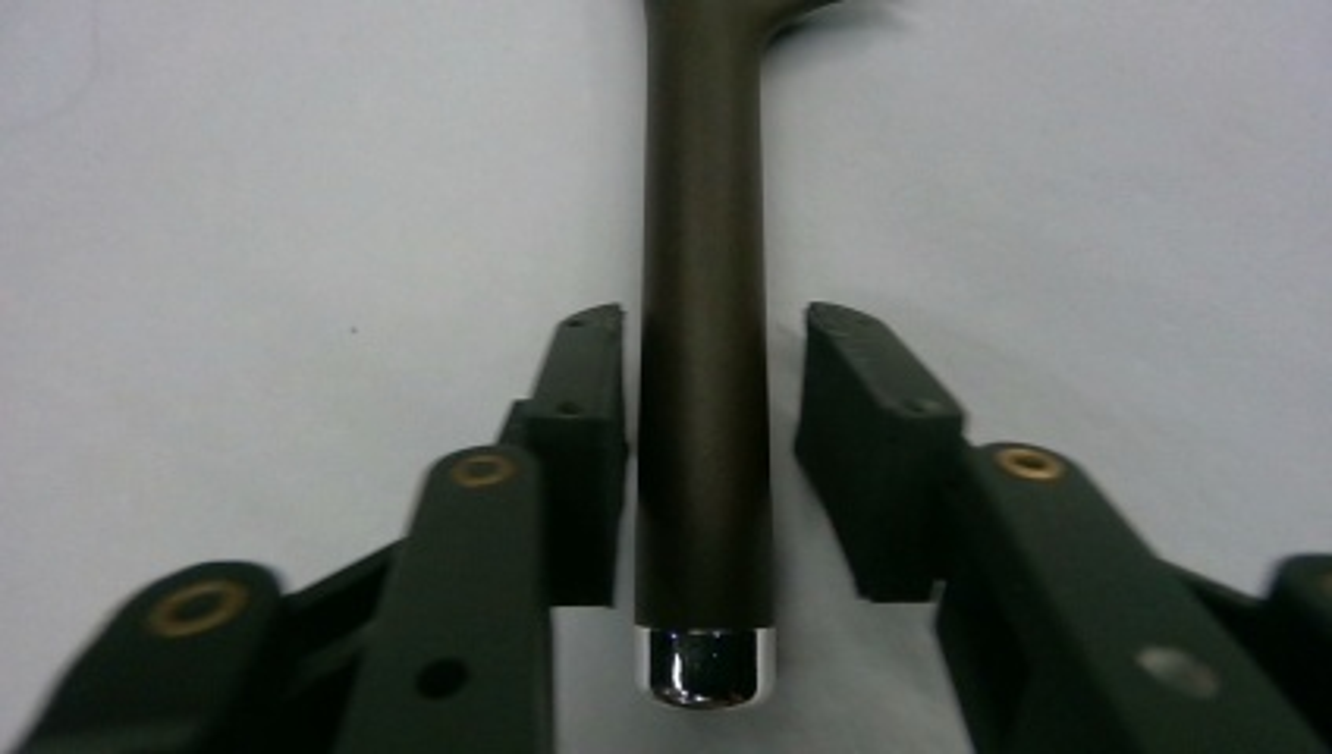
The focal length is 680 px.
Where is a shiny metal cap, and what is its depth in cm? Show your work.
Position in the image: (705, 667)
Opposite edges: (639, 669), (771, 669)
Size in pixels = 771 - 639 = 132 px
Actual size ~ 1.6 cm
Distance = focal length * actual size / size in pixels = 680 * 1.6 / 132 = 8.2 cm
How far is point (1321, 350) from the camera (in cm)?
9.8
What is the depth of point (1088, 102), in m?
0.110
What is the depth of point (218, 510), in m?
0.112
